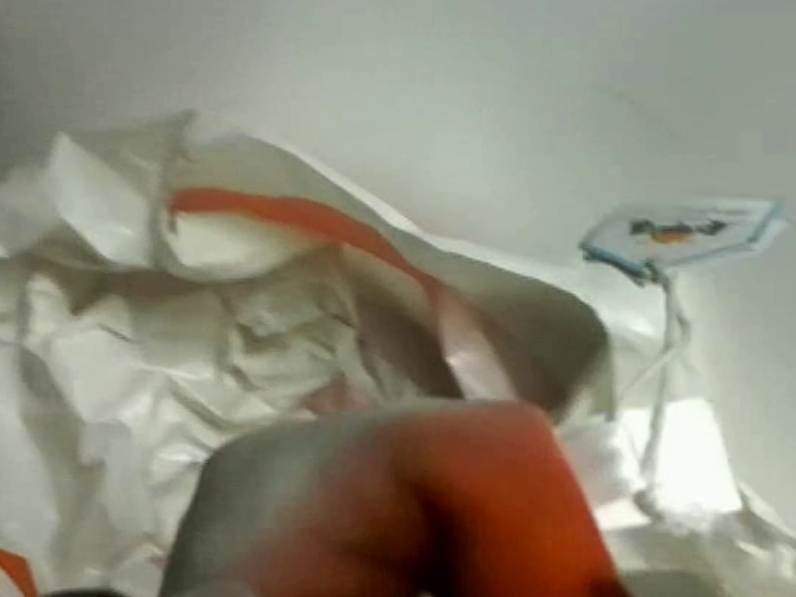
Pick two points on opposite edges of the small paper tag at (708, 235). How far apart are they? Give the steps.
True size: about 6.5 cm
Endpoints: (581, 246), (784, 230)
Apparent size = sqrt((784 - 581)^2 + (246 - 230)^2) = 204 px
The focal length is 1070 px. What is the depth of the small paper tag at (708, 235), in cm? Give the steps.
Depth = focal length * true size / apparent size = 1070 * 6.5 / 204 = 34.1 cm
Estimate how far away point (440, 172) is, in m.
0.392
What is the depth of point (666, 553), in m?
0.346
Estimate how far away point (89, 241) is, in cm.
40.7
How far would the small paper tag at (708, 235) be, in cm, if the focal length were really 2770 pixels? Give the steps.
Depth = focal length * true size / apparent size = 2770 * 6.5 / 204 = 88.3 cm
